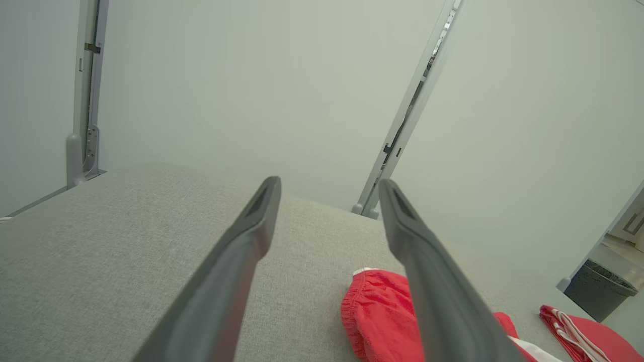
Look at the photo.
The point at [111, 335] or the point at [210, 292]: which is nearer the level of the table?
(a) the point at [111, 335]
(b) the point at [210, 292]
a
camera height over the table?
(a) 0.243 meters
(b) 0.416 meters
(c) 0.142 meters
a
